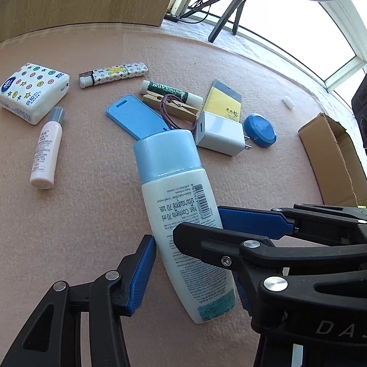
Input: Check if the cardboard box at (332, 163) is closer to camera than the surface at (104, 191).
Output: No.
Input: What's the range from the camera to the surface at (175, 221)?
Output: Around 11 centimeters.
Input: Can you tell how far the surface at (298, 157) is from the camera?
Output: Around 26 centimeters.
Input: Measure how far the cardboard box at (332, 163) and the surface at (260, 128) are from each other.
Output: Around 14 centimeters.
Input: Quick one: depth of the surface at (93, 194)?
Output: Around 13 centimeters.
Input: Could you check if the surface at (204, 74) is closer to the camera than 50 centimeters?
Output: Yes.
